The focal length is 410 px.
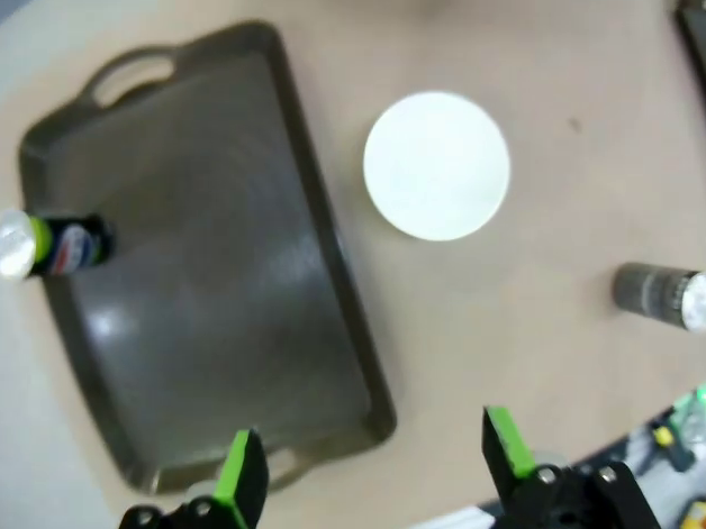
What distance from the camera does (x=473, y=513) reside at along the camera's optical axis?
1.727ft

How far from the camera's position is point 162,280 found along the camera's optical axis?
337 mm

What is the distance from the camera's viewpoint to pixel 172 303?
0.339 m

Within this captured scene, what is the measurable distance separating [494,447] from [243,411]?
285 millimetres

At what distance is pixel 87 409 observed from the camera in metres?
0.316

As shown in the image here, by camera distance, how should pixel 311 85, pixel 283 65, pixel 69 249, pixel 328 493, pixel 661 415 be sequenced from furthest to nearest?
pixel 661 415, pixel 328 493, pixel 311 85, pixel 283 65, pixel 69 249

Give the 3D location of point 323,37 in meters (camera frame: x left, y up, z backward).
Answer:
(0.027, 0.204, -0.327)

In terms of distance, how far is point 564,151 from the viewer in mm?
347

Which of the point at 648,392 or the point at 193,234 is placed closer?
the point at 193,234

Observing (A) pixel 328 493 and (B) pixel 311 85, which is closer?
(B) pixel 311 85

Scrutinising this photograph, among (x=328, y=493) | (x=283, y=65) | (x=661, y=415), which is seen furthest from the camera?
(x=661, y=415)

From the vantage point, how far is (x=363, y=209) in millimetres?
344

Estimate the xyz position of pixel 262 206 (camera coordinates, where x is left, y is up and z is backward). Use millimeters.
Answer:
(76, 49, -336)

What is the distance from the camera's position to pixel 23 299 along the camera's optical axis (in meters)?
0.331

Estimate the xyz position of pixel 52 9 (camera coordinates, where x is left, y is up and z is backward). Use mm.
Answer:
(344, 293, -304)

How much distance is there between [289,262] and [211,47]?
8.02 inches

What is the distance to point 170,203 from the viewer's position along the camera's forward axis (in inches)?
13.05

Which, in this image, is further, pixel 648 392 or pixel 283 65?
pixel 648 392

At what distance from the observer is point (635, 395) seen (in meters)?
0.376

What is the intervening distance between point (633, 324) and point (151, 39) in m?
0.576

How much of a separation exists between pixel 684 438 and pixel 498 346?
1.757 feet

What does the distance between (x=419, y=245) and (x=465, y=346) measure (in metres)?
0.103

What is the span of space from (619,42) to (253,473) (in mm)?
511
